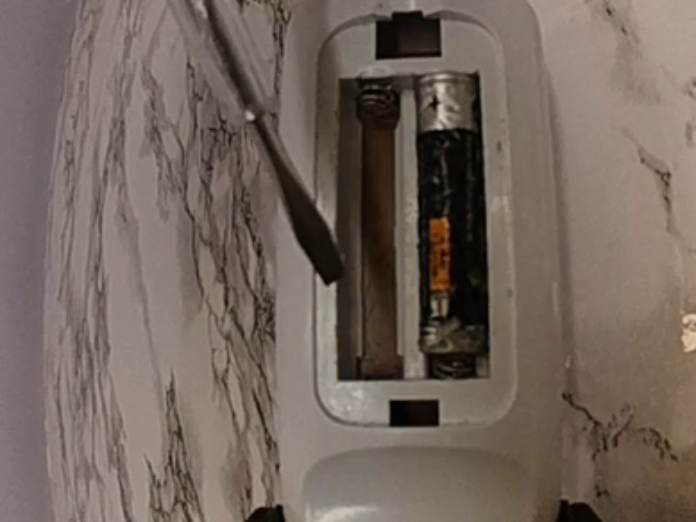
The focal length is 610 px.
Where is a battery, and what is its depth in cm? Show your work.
Pixel: (449, 143)
Edge pixels: (449, 74), (454, 377)
Size in the image = √((454 − 449)² + (377 − 74)²) = 303 px
Physical size ≈ 4.5 cm
Depth = focal length × physical size / size in the image = 610 × 4.5 / 303 = 9.1 cm
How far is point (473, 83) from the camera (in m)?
0.09
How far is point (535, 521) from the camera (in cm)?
7.9
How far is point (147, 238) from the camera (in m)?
0.28
